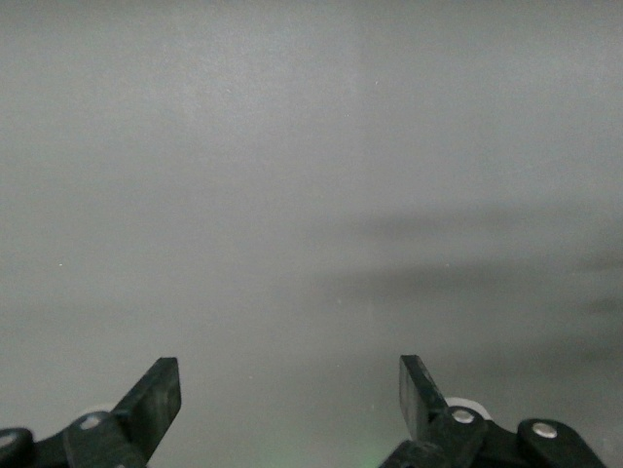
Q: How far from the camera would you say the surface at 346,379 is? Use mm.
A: 565
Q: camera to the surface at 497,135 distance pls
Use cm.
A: 47
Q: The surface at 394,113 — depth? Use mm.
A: 469
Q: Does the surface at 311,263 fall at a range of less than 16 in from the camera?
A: no
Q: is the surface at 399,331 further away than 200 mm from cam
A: yes
